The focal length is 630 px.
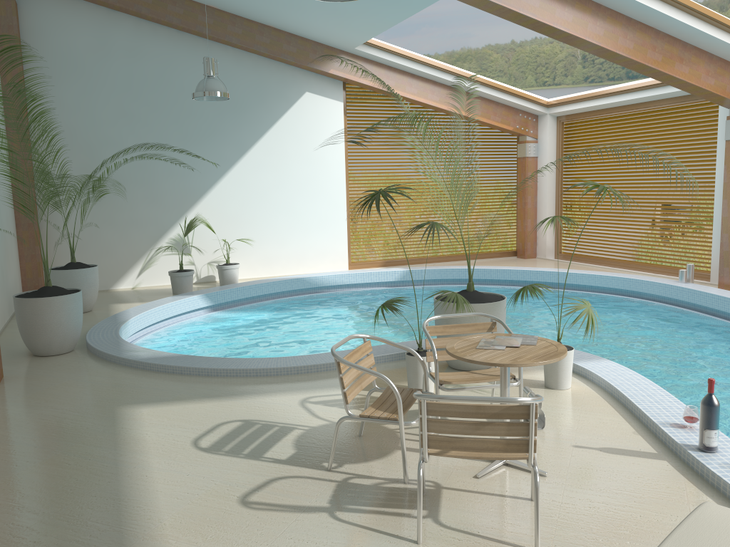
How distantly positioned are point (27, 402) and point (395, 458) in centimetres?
322

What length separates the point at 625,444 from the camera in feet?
13.3

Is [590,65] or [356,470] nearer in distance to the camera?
[356,470]

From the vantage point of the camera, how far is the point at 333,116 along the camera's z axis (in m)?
12.1

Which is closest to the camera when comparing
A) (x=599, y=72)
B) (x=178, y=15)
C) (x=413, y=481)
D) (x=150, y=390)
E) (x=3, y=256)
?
(x=413, y=481)

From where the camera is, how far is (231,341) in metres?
8.13

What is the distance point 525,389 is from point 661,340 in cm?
394

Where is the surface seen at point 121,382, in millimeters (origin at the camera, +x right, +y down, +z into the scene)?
(-2180, 974, 5662)

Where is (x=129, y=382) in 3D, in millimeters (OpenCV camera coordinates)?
(-2108, 972, 5655)

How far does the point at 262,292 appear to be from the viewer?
35.5 ft

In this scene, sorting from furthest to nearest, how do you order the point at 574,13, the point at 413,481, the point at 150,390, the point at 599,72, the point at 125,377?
the point at 599,72 → the point at 574,13 → the point at 125,377 → the point at 150,390 → the point at 413,481

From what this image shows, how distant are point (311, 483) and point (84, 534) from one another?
1.19 m

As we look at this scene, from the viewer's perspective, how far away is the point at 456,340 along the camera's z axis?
3916mm

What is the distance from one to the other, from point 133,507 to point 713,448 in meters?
3.31

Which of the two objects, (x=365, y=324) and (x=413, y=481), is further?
(x=365, y=324)

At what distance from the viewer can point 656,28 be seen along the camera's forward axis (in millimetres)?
8037

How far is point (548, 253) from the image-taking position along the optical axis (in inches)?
535

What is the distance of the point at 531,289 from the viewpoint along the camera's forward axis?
5.17 meters

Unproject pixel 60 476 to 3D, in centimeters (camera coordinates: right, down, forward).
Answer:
(-184, 122, 381)

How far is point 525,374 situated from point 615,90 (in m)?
7.68

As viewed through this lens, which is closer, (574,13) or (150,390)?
(150,390)

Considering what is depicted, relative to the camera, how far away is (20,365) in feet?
20.6

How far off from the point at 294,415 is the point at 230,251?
6.39 meters
